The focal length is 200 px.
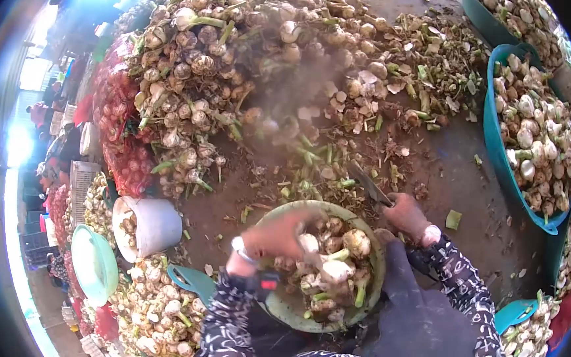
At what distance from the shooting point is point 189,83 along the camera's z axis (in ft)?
1.68

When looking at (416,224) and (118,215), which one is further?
(118,215)

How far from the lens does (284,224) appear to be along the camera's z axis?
1.050 ft

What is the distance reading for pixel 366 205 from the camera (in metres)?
0.51

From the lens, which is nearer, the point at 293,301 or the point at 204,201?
the point at 293,301

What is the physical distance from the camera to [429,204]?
44.6cm

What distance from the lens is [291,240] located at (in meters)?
0.31

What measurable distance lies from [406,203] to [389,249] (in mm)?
97

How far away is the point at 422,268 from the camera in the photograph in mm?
317

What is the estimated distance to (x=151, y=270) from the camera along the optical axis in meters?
0.51

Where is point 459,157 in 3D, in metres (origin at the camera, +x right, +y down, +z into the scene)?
(0.485, -0.066, 0.413)

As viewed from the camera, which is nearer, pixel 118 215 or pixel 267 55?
pixel 267 55

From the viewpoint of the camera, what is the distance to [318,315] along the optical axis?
16.60 inches

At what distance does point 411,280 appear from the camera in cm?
21.0

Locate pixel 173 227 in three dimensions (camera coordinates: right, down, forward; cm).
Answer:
(-44.6, 18.9, 70.6)

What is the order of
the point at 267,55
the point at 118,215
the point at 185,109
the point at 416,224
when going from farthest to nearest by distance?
1. the point at 118,215
2. the point at 185,109
3. the point at 267,55
4. the point at 416,224

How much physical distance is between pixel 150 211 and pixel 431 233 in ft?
2.70

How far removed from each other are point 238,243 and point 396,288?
257mm

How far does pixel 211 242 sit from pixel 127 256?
37.3 centimetres

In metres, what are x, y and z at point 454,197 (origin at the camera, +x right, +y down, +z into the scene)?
(0.464, 0.048, 0.415)

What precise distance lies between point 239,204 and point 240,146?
0.620 ft

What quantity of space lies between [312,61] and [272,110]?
0.20 metres

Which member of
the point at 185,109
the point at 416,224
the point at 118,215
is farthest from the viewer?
the point at 118,215
